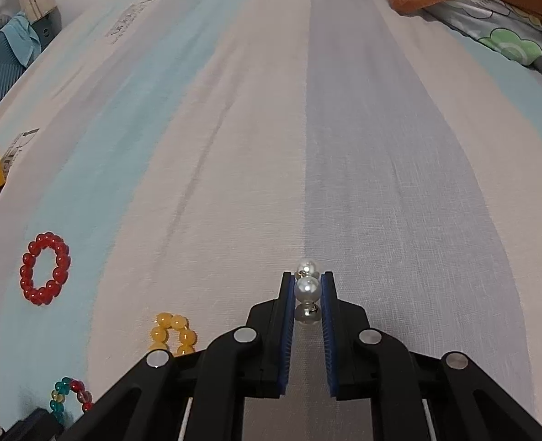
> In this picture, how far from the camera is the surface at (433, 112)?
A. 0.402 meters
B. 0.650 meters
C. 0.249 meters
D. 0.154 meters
C.
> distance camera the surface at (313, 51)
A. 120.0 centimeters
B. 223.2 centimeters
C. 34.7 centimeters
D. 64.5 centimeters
C.
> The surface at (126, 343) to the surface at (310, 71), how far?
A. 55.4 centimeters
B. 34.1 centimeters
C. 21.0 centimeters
B.
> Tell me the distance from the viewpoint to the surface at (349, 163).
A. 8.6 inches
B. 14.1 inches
A.
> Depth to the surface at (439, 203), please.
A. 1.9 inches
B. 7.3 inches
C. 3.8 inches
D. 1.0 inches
B.
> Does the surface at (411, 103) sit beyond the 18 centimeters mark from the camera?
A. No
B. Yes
B.
